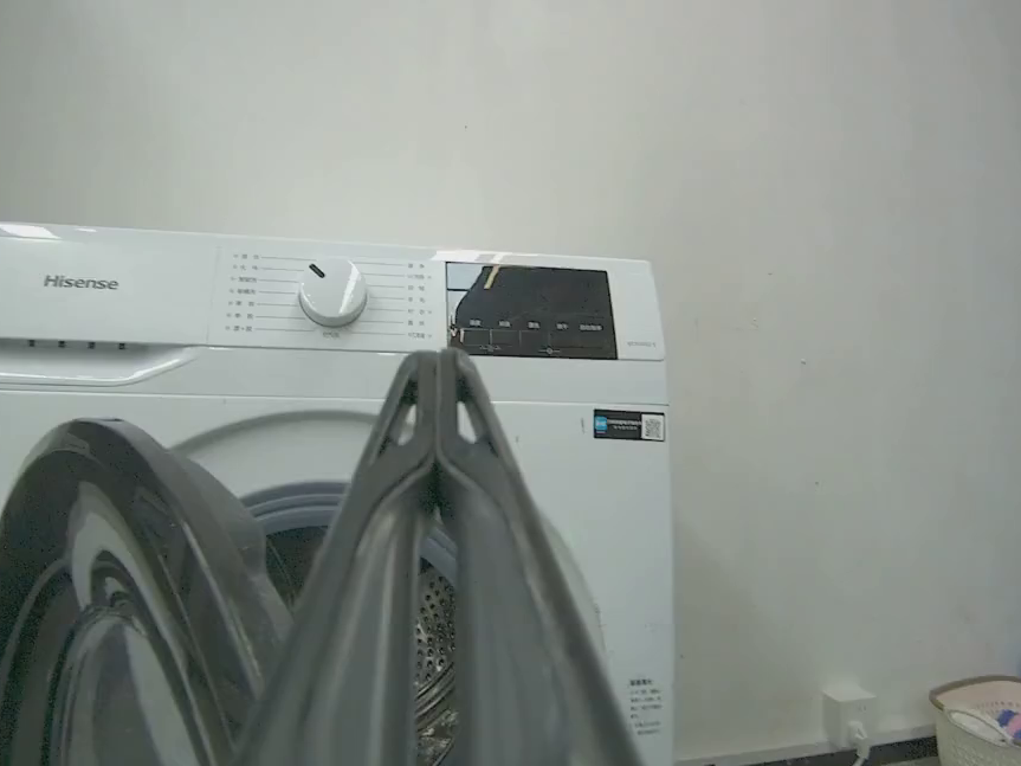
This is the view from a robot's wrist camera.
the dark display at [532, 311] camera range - 20.2 inches
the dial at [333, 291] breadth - 2.2 inches
